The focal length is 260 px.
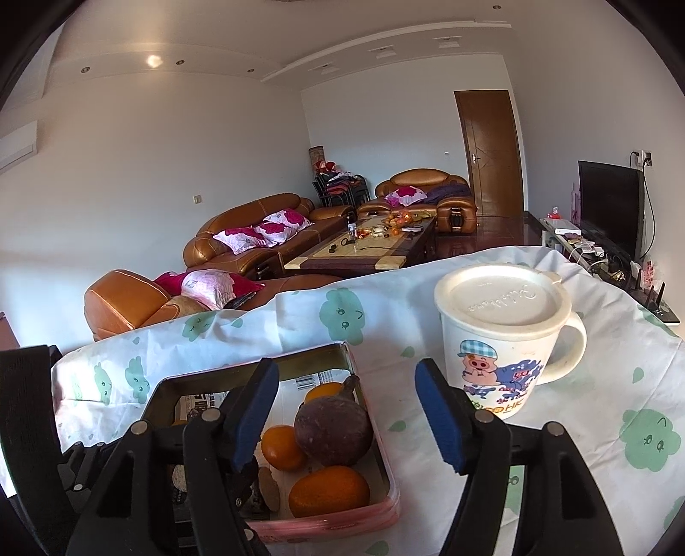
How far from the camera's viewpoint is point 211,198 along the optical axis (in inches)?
100.69

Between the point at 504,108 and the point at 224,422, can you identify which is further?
the point at 504,108

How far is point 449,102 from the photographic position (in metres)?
2.981

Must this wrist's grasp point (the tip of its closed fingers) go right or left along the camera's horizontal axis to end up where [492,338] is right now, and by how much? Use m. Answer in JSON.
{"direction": "right", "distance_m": 0.076}

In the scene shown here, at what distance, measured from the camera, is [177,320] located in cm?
28.7

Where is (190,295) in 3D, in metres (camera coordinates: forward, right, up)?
(1.183, -0.794, -0.003)

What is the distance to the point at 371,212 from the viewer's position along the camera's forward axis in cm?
335.2

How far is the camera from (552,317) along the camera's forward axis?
0.114 meters

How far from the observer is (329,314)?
261mm

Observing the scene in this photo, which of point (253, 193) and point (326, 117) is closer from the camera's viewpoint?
point (253, 193)

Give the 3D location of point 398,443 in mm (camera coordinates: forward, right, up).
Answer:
(168, 39, -109)

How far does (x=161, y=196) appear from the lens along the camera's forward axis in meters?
2.005

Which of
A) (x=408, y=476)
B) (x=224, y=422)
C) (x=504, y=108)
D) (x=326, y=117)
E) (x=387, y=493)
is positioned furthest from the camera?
(x=326, y=117)

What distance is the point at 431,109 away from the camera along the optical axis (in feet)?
10.310

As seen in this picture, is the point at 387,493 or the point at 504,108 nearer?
the point at 387,493

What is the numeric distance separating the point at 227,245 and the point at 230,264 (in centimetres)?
44.0

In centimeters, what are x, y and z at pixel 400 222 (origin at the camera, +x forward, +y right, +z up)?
(193.5, 42.0, 55.5)

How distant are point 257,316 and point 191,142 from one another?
9.980 feet

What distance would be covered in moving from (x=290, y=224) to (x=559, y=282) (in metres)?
2.888

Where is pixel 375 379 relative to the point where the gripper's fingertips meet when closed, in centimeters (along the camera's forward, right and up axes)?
(10.1, 2.6, -4.0)

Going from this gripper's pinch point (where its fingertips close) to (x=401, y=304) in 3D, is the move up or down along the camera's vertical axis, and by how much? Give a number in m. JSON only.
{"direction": "up", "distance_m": 0.027}

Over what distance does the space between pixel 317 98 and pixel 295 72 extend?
2.746 ft

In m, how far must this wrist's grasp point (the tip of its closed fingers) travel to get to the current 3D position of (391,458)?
0.089

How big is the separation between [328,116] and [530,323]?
4783 mm

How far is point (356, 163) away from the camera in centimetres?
399.0

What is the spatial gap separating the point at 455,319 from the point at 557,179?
3.271 metres

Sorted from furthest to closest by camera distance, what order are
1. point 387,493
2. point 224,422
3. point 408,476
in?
point 408,476
point 387,493
point 224,422
